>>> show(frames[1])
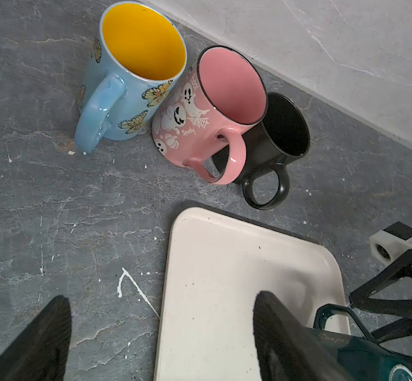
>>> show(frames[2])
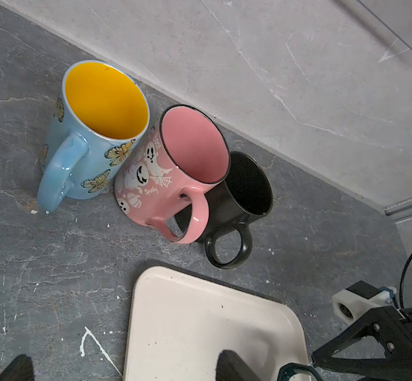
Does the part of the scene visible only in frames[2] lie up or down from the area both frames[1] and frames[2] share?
up
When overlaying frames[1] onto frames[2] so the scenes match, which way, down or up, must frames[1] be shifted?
down
